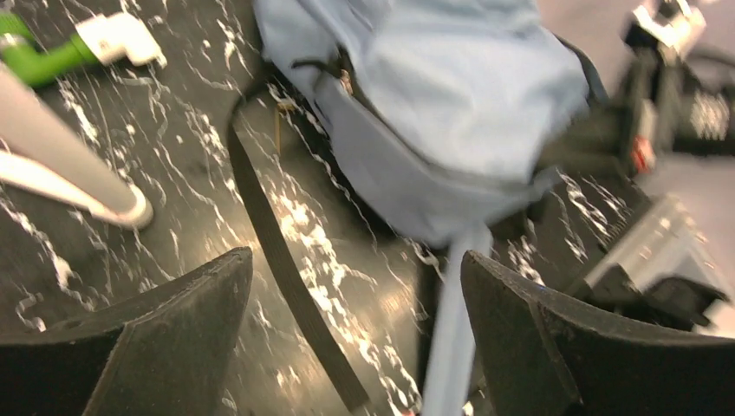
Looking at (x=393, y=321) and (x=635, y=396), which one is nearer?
(x=635, y=396)

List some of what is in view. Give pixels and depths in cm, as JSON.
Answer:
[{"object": "blue strap", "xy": [452, 329], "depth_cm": 45.8}, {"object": "black webbing strap", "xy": [287, 269], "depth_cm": 41.5}]

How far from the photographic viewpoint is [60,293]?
1.135ft

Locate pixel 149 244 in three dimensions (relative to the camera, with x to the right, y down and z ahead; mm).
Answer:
(-215, 34, 378)

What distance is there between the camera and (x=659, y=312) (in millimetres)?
408

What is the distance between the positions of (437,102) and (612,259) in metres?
0.43

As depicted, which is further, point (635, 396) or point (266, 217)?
point (266, 217)

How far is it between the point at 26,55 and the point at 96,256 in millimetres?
206

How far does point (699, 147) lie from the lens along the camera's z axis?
0.29 meters

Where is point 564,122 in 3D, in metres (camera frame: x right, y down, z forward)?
(0.201, -0.088, 0.366)

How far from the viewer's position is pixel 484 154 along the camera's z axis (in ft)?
1.07

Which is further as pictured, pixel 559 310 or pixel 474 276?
pixel 474 276

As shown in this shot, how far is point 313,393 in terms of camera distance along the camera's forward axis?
1.294 ft

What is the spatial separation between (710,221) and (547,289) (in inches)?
28.37

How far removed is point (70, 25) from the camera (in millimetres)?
403

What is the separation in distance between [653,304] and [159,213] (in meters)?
0.55

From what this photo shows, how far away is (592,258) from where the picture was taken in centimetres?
55.7

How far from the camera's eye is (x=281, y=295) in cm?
40.7
